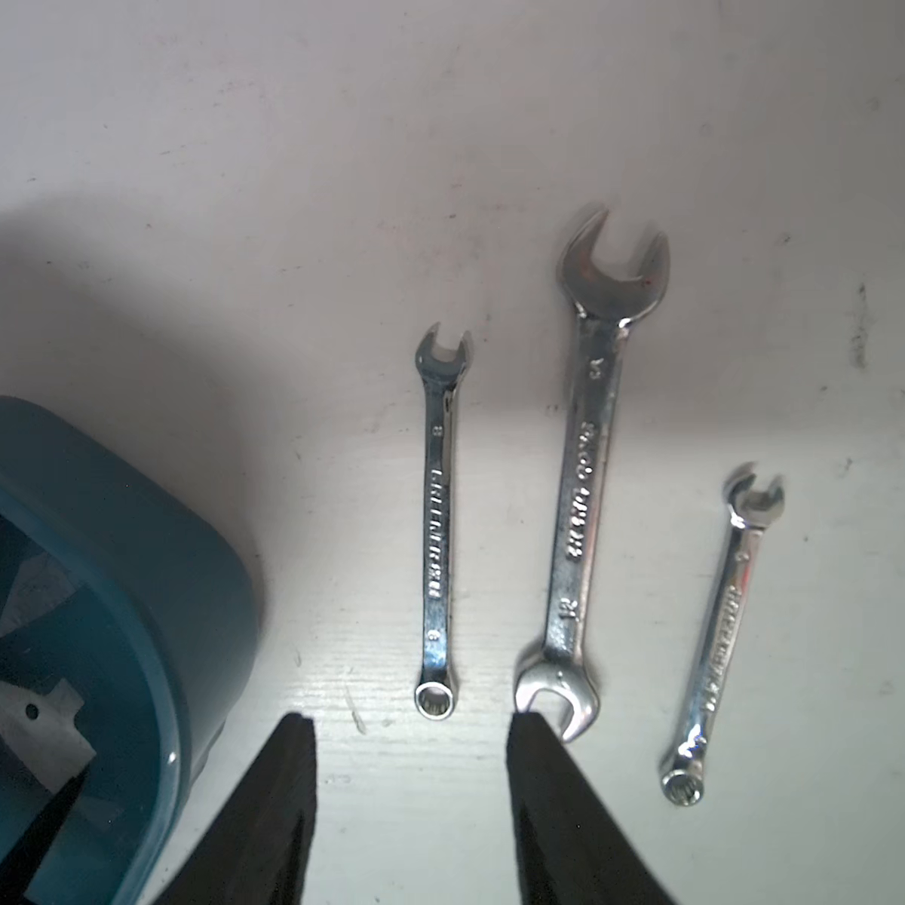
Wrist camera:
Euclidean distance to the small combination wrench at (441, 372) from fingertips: 100 millimetres
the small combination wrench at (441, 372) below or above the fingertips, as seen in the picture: above
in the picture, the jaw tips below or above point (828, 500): below
